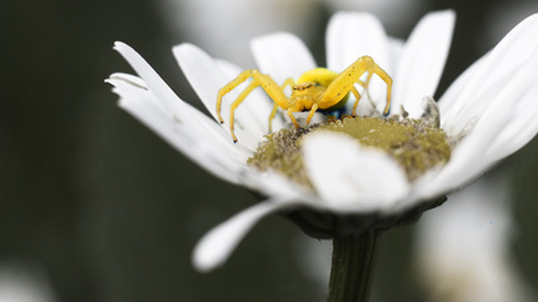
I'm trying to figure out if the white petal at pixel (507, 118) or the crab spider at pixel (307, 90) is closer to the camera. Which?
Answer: The white petal
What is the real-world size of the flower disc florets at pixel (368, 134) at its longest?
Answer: 1.5 cm
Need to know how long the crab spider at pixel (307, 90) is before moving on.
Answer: 1.5 cm
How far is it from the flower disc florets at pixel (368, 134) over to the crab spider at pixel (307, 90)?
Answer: 0.9 cm
